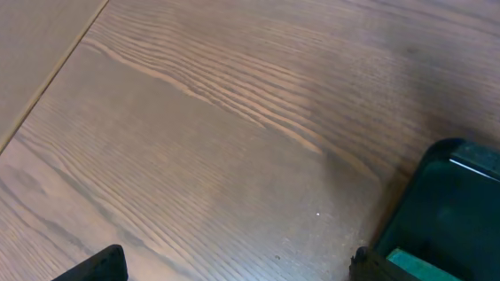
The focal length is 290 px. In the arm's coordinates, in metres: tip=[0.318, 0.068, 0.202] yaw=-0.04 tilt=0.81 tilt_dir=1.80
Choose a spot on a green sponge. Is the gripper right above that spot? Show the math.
Green sponge: at (437, 275)
Spot straight below the gripper: (293, 258)
Offset right in the image: about 0.115 m
Offset up in the image: about -0.011 m
Image right, in the arm's axes = (cos(yaw), sin(yaw)) = (cos(-0.04), sin(-0.04)) = (0.999, -0.040)
Image up, in the arm's axes = (-sin(yaw), cos(yaw)) = (0.040, 0.999)
Move = offset right * image right + offset up * image up = 0.115 * (0.999, -0.040) + (-0.011) * (0.040, 0.999) = (0.114, -0.016) m
Goal = tip + move = (0.318, 0.068) + (0.114, -0.016) = (0.432, 0.052) m
Length of the move = sqrt(0.114^2 + (-0.016)^2) = 0.115 m
Lined up (within 0.02 m)? 0.115 >= 0.02, so no
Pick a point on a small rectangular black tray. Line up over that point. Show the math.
Small rectangular black tray: at (449, 204)
Spot straight below the gripper: (293, 258)
Offset right in the image: about 0.142 m
Offset up in the image: about 0.048 m
Image right, in the arm's axes = (cos(yaw), sin(yaw)) = (cos(-0.04), sin(-0.04)) = (0.999, -0.040)
Image up, in the arm's axes = (-sin(yaw), cos(yaw)) = (0.040, 0.999)
Move = offset right * image right + offset up * image up = 0.142 * (0.999, -0.040) + 0.048 * (0.040, 0.999) = (0.144, 0.042) m
Goal = tip + move = (0.318, 0.068) + (0.144, 0.042) = (0.462, 0.110) m
Length of the move = sqrt(0.144^2 + 0.042^2) = 0.150 m
Lined up before moving (within 0.02 m)? 0.150 >= 0.02, so no
